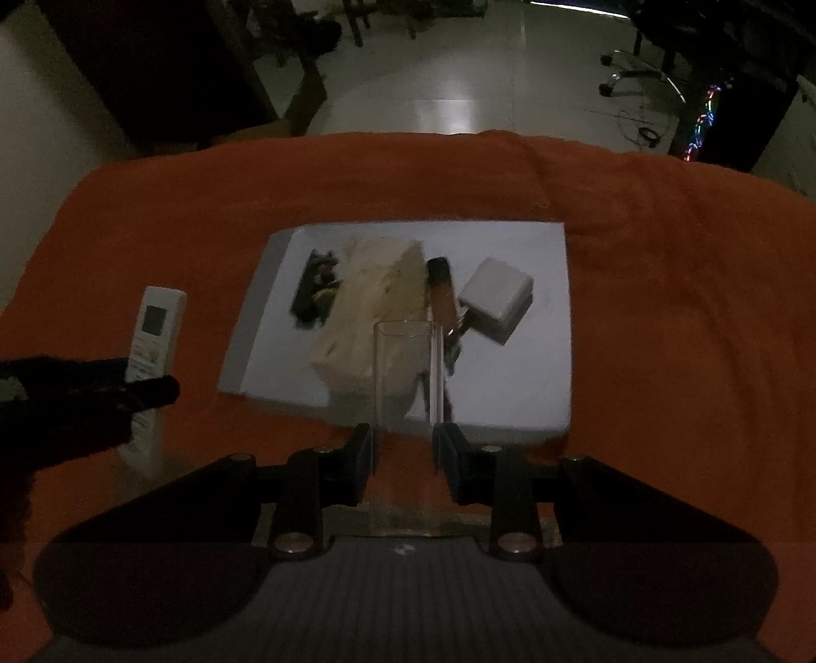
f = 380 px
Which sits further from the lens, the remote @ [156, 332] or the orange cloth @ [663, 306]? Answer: The orange cloth
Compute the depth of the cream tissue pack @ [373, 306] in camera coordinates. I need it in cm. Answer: ~32.8 cm
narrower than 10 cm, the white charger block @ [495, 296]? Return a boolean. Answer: True
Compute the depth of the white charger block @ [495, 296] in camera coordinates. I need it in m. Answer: ~0.368 m
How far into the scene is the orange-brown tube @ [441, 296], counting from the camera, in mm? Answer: ~389 mm
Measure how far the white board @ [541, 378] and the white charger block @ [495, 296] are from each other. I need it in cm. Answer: ~9.2 cm
